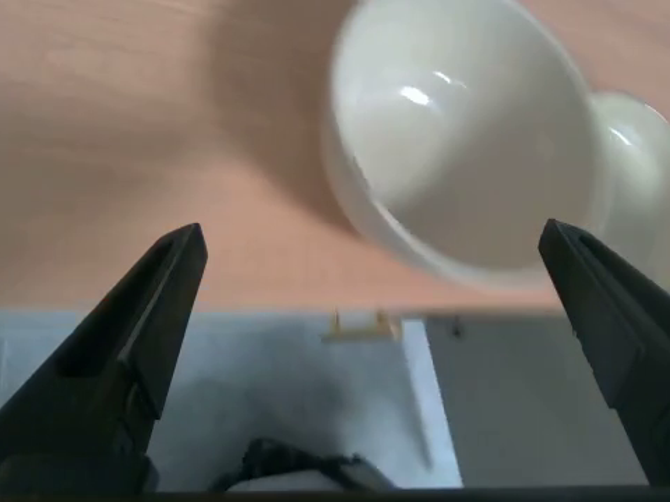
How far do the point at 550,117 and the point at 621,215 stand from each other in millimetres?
138

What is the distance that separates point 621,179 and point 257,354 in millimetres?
747

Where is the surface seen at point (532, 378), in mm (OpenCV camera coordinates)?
(323, 209, 736)

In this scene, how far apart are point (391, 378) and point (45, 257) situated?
3.128ft

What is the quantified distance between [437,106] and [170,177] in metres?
0.145

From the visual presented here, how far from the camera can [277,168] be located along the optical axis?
0.694ft

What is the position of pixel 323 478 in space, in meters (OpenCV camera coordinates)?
(-0.018, 0.350, 0.693)

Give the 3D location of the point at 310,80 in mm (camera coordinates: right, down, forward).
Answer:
(-12, -87, 233)

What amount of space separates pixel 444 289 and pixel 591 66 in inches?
10.10

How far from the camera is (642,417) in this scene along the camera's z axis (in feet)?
0.275

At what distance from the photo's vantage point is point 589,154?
220mm

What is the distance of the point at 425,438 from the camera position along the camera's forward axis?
1.065 m

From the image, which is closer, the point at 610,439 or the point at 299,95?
the point at 299,95

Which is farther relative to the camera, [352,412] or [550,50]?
[352,412]

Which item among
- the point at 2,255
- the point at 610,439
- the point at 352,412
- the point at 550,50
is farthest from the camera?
the point at 352,412

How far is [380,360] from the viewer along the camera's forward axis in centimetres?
103.1

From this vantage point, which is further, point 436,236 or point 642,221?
point 642,221

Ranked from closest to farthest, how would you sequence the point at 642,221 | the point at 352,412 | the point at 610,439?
1. the point at 642,221
2. the point at 610,439
3. the point at 352,412

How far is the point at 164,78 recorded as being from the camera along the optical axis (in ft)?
0.655

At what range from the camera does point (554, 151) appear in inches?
8.97

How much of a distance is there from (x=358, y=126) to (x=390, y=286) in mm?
84

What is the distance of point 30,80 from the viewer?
17.6cm

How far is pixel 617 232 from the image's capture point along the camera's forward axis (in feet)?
1.021
